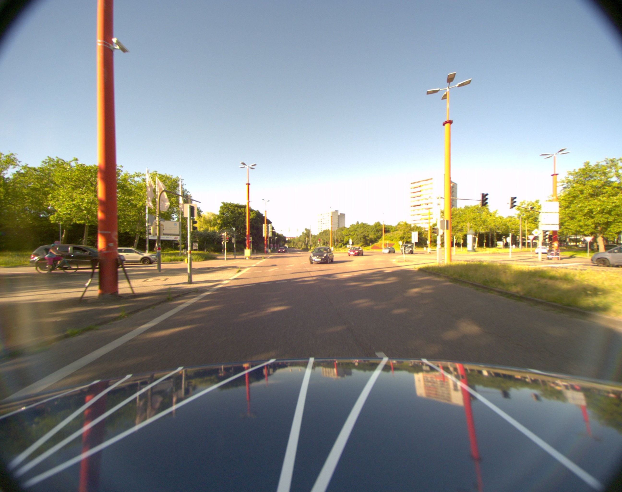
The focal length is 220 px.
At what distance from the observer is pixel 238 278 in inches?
474

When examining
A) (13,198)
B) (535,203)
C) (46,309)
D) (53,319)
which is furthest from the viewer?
(535,203)

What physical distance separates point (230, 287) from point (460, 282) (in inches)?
359

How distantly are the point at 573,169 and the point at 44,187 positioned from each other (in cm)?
8493

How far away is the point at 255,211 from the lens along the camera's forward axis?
59068 millimetres

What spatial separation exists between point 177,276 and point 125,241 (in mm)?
47028

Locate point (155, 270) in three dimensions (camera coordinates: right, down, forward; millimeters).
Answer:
(-11037, 1584, 15410)

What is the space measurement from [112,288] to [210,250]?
164 ft

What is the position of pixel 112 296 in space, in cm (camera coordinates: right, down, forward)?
(-610, 147, 667)

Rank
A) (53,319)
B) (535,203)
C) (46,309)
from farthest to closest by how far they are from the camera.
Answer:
1. (535,203)
2. (46,309)
3. (53,319)

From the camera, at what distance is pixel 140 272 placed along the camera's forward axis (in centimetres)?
1426

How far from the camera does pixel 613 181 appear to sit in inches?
1449

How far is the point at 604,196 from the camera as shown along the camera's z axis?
36.2m

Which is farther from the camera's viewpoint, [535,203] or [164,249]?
[535,203]

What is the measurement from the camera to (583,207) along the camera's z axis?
36923 millimetres

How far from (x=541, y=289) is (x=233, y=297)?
8.83 metres

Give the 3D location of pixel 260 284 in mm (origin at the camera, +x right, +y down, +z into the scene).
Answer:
(-2326, 1627, 9869)

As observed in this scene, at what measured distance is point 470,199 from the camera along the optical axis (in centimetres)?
1877

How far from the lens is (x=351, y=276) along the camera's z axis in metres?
11.3

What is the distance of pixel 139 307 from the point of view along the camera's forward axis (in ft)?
20.3

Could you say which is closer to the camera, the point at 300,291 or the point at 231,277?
the point at 300,291

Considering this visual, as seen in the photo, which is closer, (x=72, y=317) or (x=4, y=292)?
(x=72, y=317)

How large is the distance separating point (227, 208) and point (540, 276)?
63295 mm
